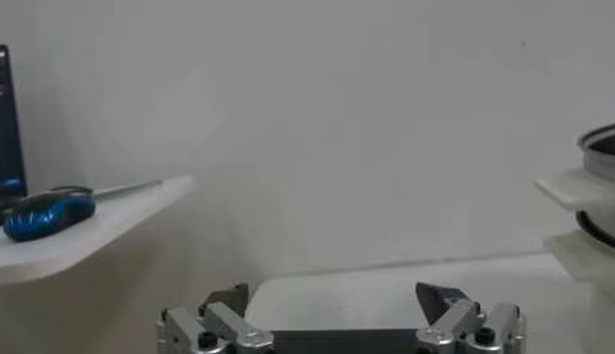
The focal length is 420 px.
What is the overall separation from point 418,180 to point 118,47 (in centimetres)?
54.4

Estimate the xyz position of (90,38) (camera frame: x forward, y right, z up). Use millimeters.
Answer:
(712, -366, 233)

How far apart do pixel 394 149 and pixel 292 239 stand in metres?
0.231

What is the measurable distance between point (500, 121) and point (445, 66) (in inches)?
4.62

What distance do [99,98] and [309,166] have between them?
1.262ft

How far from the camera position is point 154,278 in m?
0.784

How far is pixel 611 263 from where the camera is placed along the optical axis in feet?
1.030

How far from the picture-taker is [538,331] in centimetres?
46.5

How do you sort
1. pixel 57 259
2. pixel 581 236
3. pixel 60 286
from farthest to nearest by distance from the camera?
1. pixel 60 286
2. pixel 581 236
3. pixel 57 259

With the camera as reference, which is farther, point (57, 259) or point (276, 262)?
point (276, 262)

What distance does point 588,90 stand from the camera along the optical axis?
1.980ft

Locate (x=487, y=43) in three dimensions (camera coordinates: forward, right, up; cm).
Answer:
(61.5, 26.4, 19.5)

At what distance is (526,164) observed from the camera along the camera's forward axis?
0.638m

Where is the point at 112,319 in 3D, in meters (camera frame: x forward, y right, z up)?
(0.816, -0.387, -0.282)

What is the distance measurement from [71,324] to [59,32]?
0.560m

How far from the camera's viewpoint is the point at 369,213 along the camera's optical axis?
2.278 ft

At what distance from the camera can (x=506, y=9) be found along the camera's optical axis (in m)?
0.602

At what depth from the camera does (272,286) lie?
0.703 metres

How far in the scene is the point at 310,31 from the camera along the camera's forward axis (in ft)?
2.144

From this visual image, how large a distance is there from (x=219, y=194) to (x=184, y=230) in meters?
0.097

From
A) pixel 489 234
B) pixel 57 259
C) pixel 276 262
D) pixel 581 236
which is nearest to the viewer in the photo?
pixel 57 259

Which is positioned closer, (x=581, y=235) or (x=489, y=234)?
(x=581, y=235)

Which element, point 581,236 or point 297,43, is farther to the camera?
point 297,43
